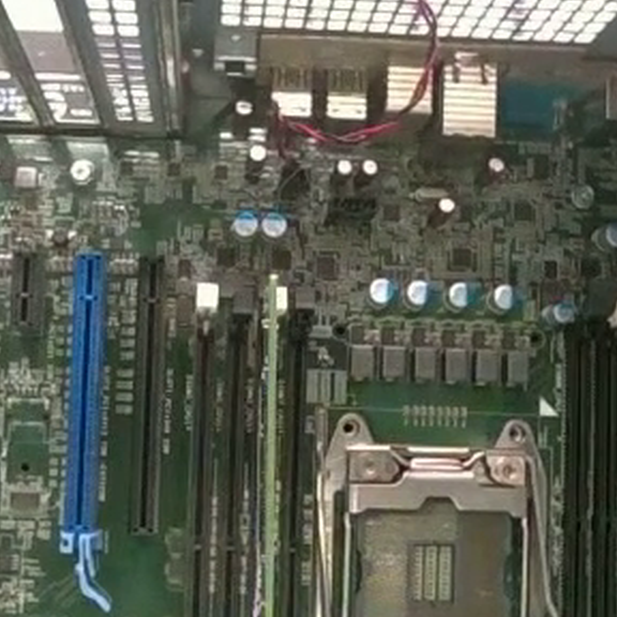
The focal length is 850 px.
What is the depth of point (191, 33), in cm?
25.2
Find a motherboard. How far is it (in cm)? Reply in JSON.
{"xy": [133, 431], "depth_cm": 27.6}
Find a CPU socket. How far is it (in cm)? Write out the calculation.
Pixel: (433, 590)
Endpoints: (318, 572), (547, 572)
Apparent size = 547 − 318 = 229 px
Real size ≈ 7.7 cm
Depth = focal length × real size / apparent size = 850 × 7.7 / 229 = 28.6 cm
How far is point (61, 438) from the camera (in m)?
0.280
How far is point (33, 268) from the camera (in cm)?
27.4
